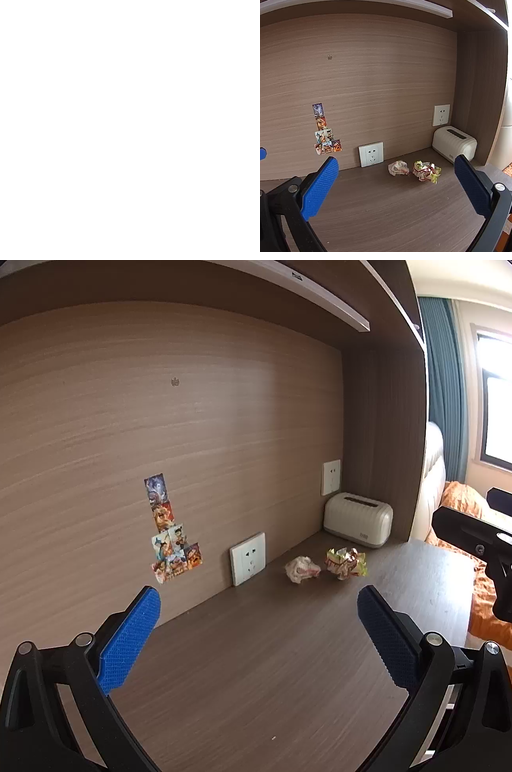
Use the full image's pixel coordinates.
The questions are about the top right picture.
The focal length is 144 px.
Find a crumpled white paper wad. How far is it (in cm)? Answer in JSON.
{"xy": [398, 167], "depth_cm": 43.5}
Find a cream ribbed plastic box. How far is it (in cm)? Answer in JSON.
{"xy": [454, 144], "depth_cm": 47.9}
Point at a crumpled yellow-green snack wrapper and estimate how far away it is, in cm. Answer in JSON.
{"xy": [426, 171], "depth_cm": 39.6}
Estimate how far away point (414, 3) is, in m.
0.22
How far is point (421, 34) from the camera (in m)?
0.42
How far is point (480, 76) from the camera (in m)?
0.44
